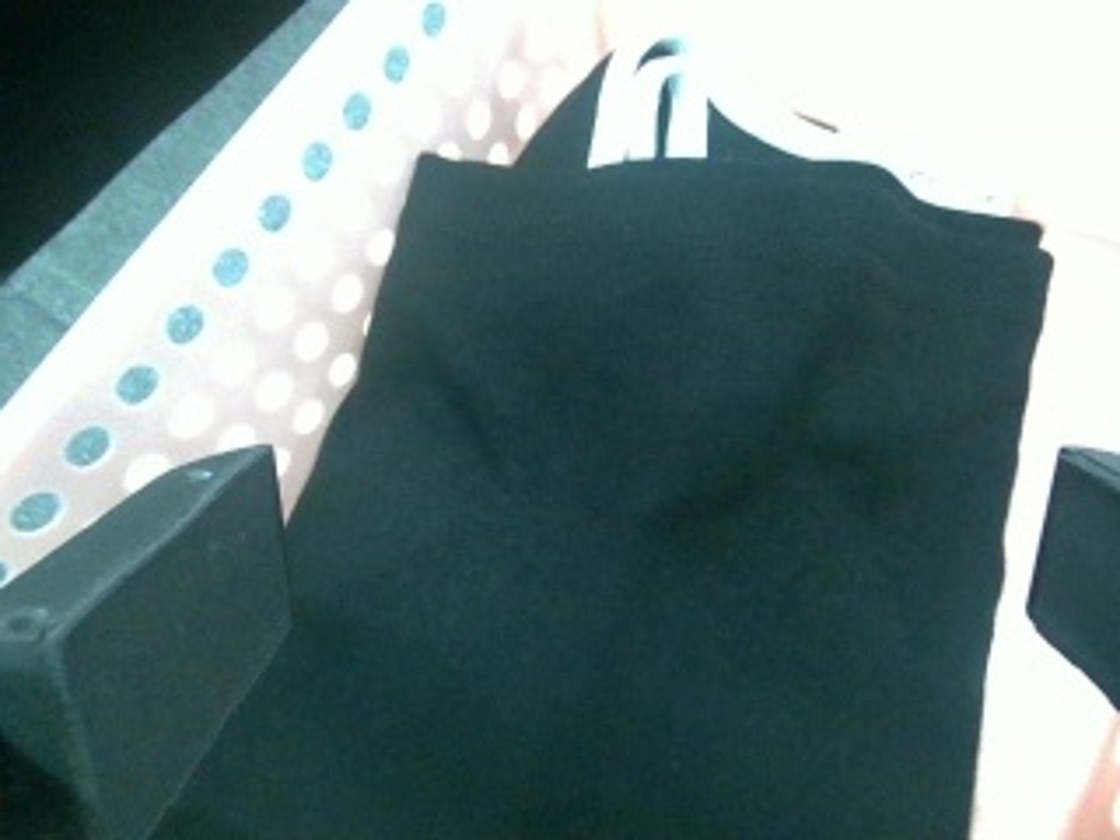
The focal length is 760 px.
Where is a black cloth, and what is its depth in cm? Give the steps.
Location: (642, 533)
Edge pixels: (324, 448), (999, 546)
Apparent size = √((999 - 324)² + (546 - 448)²) = 682 px
Real size ≈ 16.3 cm
Distance from the camera = focal length × real size / apparent size = 760 × 16.3 / 682 = 18.2 cm
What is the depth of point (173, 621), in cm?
6.7
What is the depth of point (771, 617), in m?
0.17
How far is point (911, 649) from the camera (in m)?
0.16
